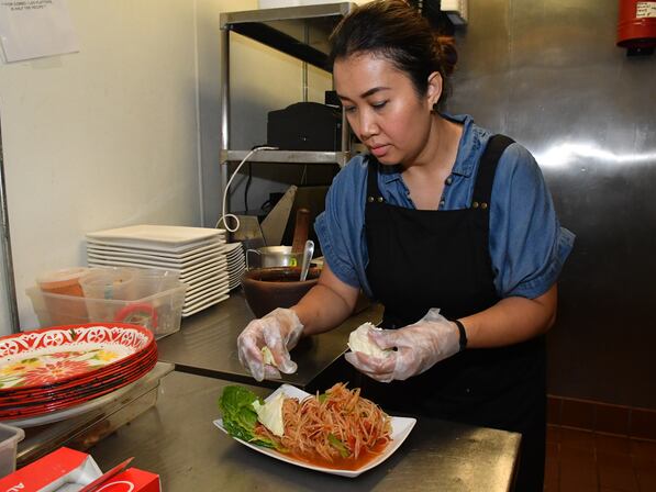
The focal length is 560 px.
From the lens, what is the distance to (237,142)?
274cm

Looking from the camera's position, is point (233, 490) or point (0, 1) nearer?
point (233, 490)

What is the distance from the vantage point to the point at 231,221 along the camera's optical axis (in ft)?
8.21

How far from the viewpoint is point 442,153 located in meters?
1.49

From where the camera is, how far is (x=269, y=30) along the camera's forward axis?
2.46 metres

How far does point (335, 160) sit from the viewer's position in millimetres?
2143

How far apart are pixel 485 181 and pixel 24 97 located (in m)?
1.28

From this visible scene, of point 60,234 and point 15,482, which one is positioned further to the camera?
point 60,234

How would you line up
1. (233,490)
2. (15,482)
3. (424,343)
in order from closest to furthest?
(15,482) < (233,490) < (424,343)

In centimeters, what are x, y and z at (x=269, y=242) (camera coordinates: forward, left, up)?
(247, 26, 2)

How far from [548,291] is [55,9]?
62.6 inches

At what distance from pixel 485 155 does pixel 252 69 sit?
1.80m

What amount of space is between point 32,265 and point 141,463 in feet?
2.92

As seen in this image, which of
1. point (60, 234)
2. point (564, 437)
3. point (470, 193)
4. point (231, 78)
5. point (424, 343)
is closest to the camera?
point (424, 343)

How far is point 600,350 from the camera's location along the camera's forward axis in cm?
326

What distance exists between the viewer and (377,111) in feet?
4.29

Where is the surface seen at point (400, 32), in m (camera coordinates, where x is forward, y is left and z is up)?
(1.29, -0.17, 0.49)

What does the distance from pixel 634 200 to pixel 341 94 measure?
2415mm

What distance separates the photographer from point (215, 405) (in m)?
1.24

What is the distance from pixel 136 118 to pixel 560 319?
2582 millimetres

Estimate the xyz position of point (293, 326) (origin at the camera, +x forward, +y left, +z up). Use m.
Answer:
(1.37, 0.08, -0.20)

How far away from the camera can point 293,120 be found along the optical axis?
2356mm

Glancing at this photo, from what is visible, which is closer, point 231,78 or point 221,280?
point 221,280
